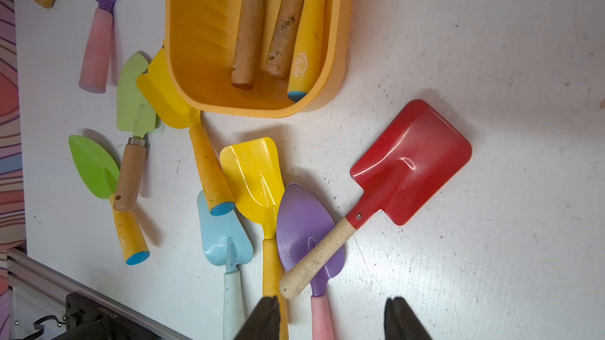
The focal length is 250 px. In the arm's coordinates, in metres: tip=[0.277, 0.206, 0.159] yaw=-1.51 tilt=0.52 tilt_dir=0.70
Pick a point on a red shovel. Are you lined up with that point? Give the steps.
Red shovel: at (419, 151)
Where the gripper would land: (389, 219)
Error right in the image ≈ 0.026 m
Error up in the image ≈ 0.060 m
Image right, in the arm's axes = (cos(yaw), sin(yaw)) = (cos(-1.51), sin(-1.51)) = (0.061, -0.998)
Image up, in the arm's axes = (-sin(yaw), cos(yaw)) = (0.998, 0.061)
Move = error right · image right + error up · image up = 0.026 · (0.061, -0.998) + 0.060 · (0.998, 0.061) = (0.061, -0.022) m
New position = tip + move = (0.277, 0.206) + (0.061, -0.022) = (0.338, 0.184) m
Length of the move = √(0.061² + (-0.022)²) = 0.065 m
Lined up (within 0.02 m)? 0.065 ≥ 0.02, so no
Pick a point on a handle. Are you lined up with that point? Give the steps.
Handle: at (97, 55)
Where the gripper would land: (389, 219)
Error right in the image ≈ -0.371 m
Error up in the image ≈ 0.173 m
Image right, in the arm's axes = (cos(yaw), sin(yaw)) = (cos(-1.51), sin(-1.51)) = (0.061, -0.998)
Image up, in the arm's axes = (-sin(yaw), cos(yaw)) = (0.998, 0.061)
Move = error right · image right + error up · image up = -0.371 · (0.061, -0.998) + 0.173 · (0.998, 0.061) = (0.150, 0.381) m
New position = tip + move = (0.277, 0.206) + (0.150, 0.381) = (0.427, 0.587) m
Length of the move = √(0.150² + 0.381²) = 0.409 m
Lined up (within 0.02 m)? 0.409 ≥ 0.02, so no
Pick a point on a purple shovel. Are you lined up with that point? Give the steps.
Purple shovel: at (305, 222)
Where the gripper would land: (389, 219)
Error right in the image ≈ -0.084 m
Error up in the image ≈ -0.009 m
Image right, in the arm's axes = (cos(yaw), sin(yaw)) = (cos(-1.51), sin(-1.51)) = (0.061, -0.998)
Image up, in the arm's axes = (-sin(yaw), cos(yaw)) = (0.998, 0.061)
Move = error right · image right + error up · image up = -0.084 · (0.061, -0.998) + (-0.009) · (0.998, 0.061) = (-0.014, 0.083) m
New position = tip + move = (0.277, 0.206) + (-0.014, 0.083) = (0.263, 0.289) m
Length of the move = √((-0.014)² + 0.083²) = 0.084 m
Lined up (within 0.02 m)? 0.084 ≥ 0.02, so no
